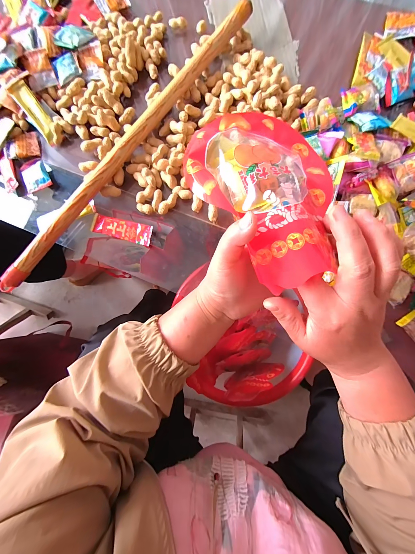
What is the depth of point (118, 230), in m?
0.36
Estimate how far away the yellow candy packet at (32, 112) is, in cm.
38.6
